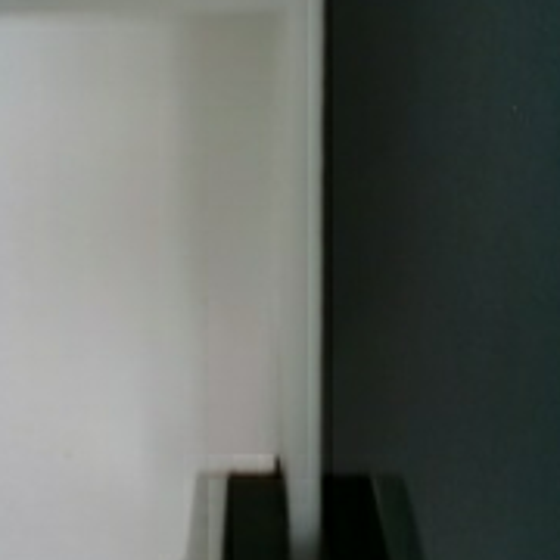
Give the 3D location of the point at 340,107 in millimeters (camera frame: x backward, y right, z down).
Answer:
(-183, 23, -36)

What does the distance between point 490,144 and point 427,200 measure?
26 millimetres

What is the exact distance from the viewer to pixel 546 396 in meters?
0.21

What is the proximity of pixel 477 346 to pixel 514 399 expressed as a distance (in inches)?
0.85

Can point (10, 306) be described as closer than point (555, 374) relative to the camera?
Yes

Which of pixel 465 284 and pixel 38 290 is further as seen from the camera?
pixel 465 284

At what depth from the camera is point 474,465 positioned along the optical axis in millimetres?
210

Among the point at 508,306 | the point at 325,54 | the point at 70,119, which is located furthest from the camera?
the point at 508,306

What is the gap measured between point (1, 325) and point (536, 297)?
0.19 m

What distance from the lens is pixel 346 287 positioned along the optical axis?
19.4 cm

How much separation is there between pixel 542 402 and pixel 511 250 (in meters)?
0.04

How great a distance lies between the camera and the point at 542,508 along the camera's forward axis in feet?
0.71

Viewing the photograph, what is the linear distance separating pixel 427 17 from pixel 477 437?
0.10 metres

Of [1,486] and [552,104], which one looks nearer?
[1,486]

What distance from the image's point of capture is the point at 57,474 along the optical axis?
0.469ft

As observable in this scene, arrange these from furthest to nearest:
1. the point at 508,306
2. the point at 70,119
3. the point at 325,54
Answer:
the point at 508,306 → the point at 325,54 → the point at 70,119

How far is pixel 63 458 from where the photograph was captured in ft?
0.47

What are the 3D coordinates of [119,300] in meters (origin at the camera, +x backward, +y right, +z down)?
(-0.137, -0.045, 0.003)

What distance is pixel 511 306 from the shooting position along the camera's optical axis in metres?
0.20

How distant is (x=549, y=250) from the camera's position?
0.20 meters

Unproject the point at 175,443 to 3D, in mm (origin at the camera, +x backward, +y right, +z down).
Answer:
(-144, -30, 27)

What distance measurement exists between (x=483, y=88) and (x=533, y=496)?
10.1cm

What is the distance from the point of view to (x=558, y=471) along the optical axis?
8.45 inches
